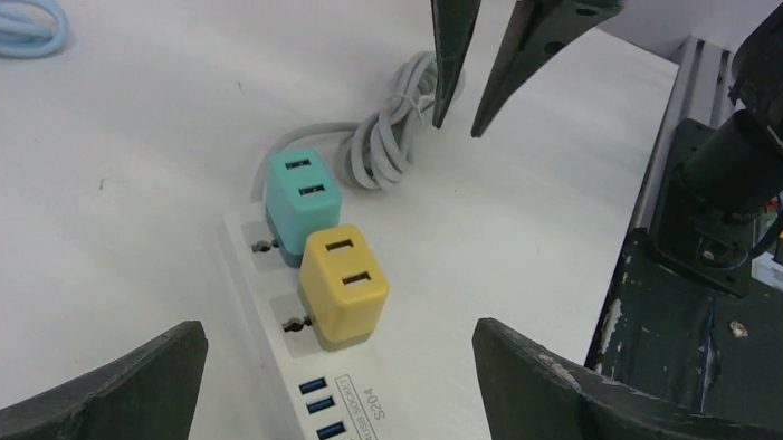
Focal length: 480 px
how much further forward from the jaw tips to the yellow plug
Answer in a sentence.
Counting only the direction the gripper points, the yellow plug is ahead of the jaw tips by 4.1cm.
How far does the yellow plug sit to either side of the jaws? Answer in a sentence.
The left/right displacement of the yellow plug relative to the tool tip is 0.1cm right.
